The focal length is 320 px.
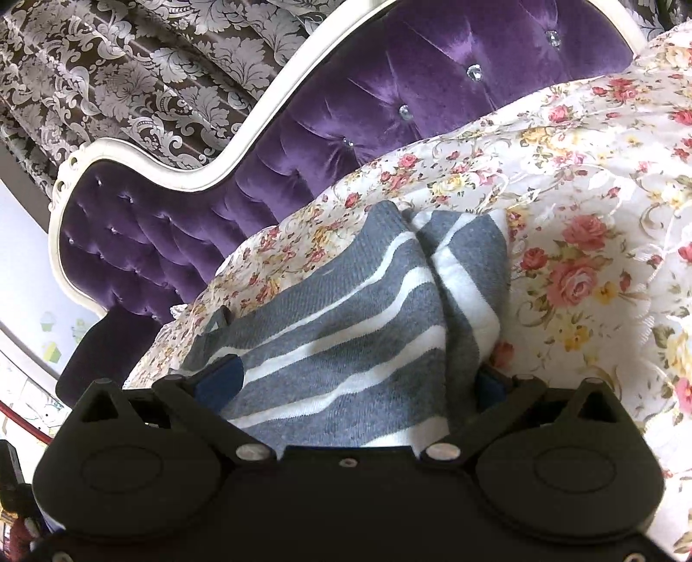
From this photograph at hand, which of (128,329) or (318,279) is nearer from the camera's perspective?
(318,279)

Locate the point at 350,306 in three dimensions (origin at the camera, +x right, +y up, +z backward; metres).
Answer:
(0.000, -0.013, -0.192)

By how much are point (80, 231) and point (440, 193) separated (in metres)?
0.851

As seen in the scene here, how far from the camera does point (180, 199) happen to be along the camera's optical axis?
0.585 meters

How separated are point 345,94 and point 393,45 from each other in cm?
8.3

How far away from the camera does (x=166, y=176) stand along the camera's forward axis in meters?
0.571

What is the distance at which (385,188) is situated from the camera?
325mm

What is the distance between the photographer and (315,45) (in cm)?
31.6

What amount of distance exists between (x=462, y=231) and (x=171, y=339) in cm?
56.0

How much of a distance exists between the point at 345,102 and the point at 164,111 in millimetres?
401

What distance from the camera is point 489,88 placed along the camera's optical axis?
264 millimetres

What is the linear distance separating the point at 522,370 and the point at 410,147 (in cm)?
27.8

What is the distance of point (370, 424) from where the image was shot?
114 mm

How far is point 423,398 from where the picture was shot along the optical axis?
10.4cm

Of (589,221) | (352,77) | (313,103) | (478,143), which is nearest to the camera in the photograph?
(589,221)

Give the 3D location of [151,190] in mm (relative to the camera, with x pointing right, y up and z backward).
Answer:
(-433, 204, -586)

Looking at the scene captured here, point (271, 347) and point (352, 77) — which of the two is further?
point (352, 77)

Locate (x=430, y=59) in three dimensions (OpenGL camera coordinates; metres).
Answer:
(0.082, 0.229, -0.265)

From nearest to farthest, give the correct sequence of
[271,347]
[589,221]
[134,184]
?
[589,221] → [271,347] → [134,184]

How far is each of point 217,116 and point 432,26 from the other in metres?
0.367

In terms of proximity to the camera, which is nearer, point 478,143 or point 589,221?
point 589,221

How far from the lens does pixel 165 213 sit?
1.966 feet

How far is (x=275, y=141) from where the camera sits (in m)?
0.408
